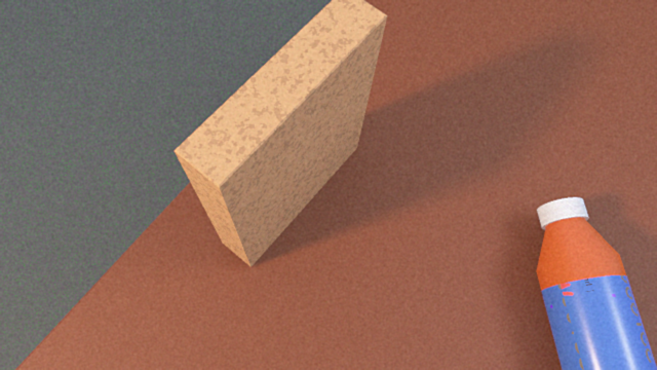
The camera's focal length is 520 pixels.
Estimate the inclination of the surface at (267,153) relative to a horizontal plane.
about 90°

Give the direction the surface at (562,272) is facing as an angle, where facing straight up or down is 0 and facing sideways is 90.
about 52°

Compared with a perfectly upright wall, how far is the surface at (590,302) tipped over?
about 63°

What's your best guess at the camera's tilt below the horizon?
about 68°

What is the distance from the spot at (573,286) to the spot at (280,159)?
about 0.20 m

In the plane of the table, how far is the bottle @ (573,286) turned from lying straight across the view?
about 83°

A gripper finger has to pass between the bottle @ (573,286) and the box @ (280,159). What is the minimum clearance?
about 0.13 m

